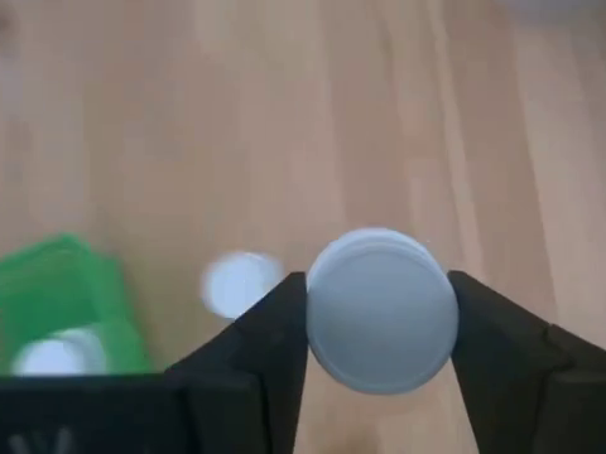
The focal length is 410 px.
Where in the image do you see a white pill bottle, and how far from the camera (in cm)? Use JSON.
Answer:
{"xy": [379, 324], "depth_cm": 9.2}

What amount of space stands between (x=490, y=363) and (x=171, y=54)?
0.313 m

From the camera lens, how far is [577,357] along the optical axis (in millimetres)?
59

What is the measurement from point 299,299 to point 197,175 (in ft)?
0.767

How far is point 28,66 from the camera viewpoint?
12.42 inches

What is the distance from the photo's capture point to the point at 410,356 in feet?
0.299

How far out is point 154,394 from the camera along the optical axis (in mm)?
35

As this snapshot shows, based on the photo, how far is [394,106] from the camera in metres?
0.299

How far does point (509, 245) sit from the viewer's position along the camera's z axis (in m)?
0.288

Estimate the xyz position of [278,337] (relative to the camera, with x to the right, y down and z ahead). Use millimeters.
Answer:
(-4, 19, 72)

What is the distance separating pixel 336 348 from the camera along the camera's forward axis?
3.68 inches

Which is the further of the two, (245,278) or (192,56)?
(192,56)

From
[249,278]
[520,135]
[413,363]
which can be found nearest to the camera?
[413,363]

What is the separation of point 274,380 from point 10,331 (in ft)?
1.027

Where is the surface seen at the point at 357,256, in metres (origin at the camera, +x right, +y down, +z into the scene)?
(0.013, 0.007, 0.093)

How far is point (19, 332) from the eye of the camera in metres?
0.302

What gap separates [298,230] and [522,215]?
163 mm

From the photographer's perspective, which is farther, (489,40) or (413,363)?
(489,40)
